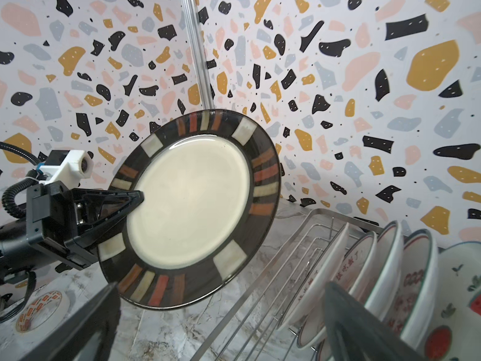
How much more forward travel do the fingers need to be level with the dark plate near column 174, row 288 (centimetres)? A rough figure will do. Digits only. 6
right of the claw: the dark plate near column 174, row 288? no
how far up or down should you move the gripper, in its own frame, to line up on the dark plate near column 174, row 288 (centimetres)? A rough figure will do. down by 8
